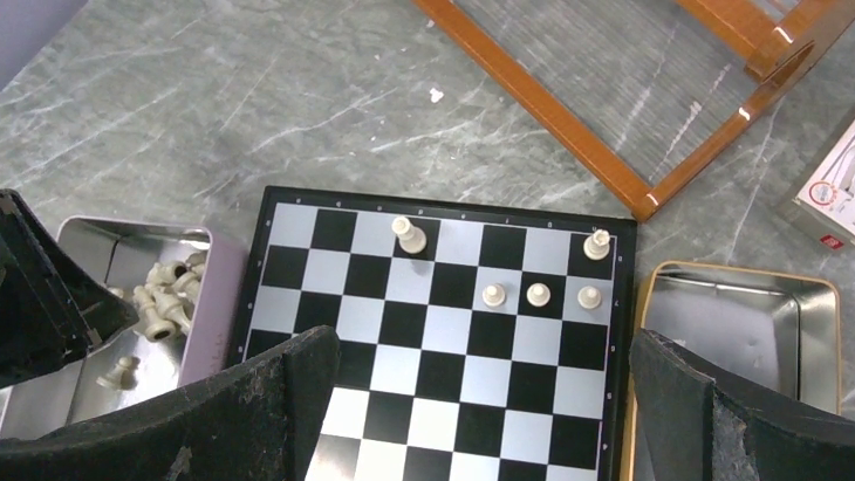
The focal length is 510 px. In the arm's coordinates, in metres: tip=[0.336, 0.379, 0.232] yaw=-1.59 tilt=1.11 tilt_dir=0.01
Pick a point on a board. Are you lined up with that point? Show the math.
Board: pixel (470, 432)
Where the gripper would land if lowered straight down: (512, 377)
Error right in the image ≈ -0.028 m
Error up in the image ≈ -0.036 m
Image right, in the arm's axes = (cos(yaw), sin(yaw)) = (cos(-1.59), sin(-1.59)) = (-0.019, -1.000)
Image up, in the arm's axes = (-sin(yaw), cos(yaw)) = (1.000, -0.019)
Move = error right × image right + error up × image up = -0.028 × (-0.019, -1.000) + (-0.036) × (1.000, -0.019) = (-0.035, 0.029) m
New position = tip + move = (0.336, 0.379) + (-0.035, 0.029) = (0.301, 0.408) m
Distance to move = √((-0.035)² + 0.029²) = 0.045 m
Lined up (within 0.02 m)? 0.045 ≥ 0.02, so no
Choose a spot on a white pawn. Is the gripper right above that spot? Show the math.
White pawn: pixel (411, 236)
Where the gripper would land if lowered straight down: (512, 377)
Error right in the image ≈ -0.068 m
Error up in the image ≈ 0.093 m
Image right, in the arm's axes = (cos(yaw), sin(yaw)) = (cos(-1.59), sin(-1.59)) = (-0.019, -1.000)
Image up, in the arm's axes = (-sin(yaw), cos(yaw)) = (1.000, -0.019)
Move = error right × image right + error up × image up = -0.068 × (-0.019, -1.000) + 0.093 × (1.000, -0.019) = (0.094, 0.066) m
New position = tip + move = (0.336, 0.379) + (0.094, 0.066) = (0.430, 0.445) m
Distance to move = √(0.094² + 0.066²) = 0.115 m
Lined up (within 0.02 m)? 0.115 ≥ 0.02, so no
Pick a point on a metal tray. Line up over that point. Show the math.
Metal tray: pixel (753, 318)
Where the gripper would land if lowered straight down: (512, 377)
Error right in the image ≈ 0.170 m
Error up in the image ≈ 0.042 m
Image right, in the arm's axes = (cos(yaw), sin(yaw)) = (cos(-1.59), sin(-1.59)) = (-0.019, -1.000)
Image up, in the arm's axes = (-sin(yaw), cos(yaw)) = (1.000, -0.019)
Move = error right × image right + error up × image up = 0.170 × (-0.019, -1.000) + 0.042 × (1.000, -0.019) = (0.039, -0.171) m
New position = tip + move = (0.336, 0.379) + (0.039, -0.171) = (0.375, 0.208) m
Distance to move = √(0.039² + (-0.171)²) = 0.175 m
Lined up before the move (within 0.02 m)? 0.175 ≥ 0.02, so no
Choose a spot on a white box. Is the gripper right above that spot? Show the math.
White box: pixel (839, 205)
Where the gripper would land if lowered straight down: (512, 377)
Error right in the image ≈ 0.221 m
Error up in the image ≈ 0.113 m
Image right, in the arm's axes = (cos(yaw), sin(yaw)) = (cos(-1.59), sin(-1.59)) = (-0.019, -1.000)
Image up, in the arm's axes = (-sin(yaw), cos(yaw)) = (1.000, -0.019)
Move = error right × image right + error up × image up = 0.221 × (-0.019, -1.000) + 0.113 × (1.000, -0.019) = (0.109, -0.223) m
New position = tip + move = (0.336, 0.379) + (0.109, -0.223) = (0.445, 0.156) m
Distance to move = √(0.109² + (-0.223)²) = 0.248 m
Lined up (within 0.02 m)? 0.248 ≥ 0.02, so no
